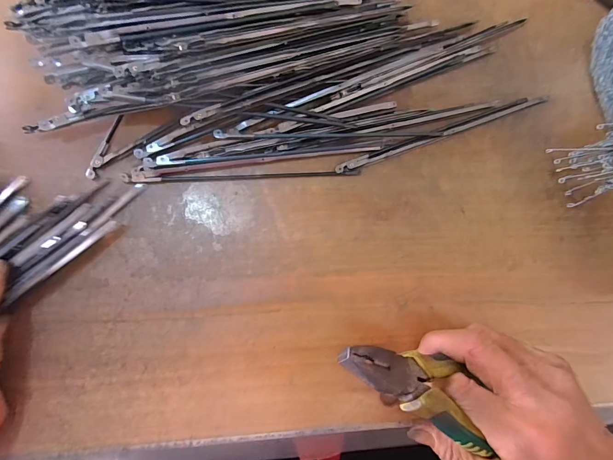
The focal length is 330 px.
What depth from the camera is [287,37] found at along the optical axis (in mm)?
229

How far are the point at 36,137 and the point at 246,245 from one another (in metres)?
0.166

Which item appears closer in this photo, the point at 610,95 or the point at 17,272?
the point at 17,272

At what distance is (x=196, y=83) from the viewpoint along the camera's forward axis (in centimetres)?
21.3

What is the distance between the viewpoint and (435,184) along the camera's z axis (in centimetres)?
25.8

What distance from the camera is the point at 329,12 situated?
0.765 feet

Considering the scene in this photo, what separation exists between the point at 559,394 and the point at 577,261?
0.440ft

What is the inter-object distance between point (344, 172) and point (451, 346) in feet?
0.453

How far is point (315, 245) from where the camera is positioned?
24.3cm

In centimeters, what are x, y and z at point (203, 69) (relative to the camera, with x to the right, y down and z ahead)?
(-6.7, -10.4, 21.3)

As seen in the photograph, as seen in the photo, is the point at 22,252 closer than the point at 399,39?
Yes

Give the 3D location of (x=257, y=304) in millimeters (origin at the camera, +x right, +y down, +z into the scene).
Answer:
(-35, 53, 235)

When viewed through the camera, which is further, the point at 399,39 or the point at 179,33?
the point at 399,39

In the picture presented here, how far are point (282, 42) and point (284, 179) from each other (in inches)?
3.71

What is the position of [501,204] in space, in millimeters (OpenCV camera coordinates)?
(154, -20, 261)

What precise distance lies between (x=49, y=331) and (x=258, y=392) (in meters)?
0.147

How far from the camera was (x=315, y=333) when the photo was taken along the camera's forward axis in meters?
0.239

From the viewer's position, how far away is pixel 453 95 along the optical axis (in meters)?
0.265

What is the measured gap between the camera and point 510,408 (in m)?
0.178

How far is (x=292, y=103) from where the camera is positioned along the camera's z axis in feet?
0.782

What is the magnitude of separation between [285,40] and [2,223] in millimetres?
229
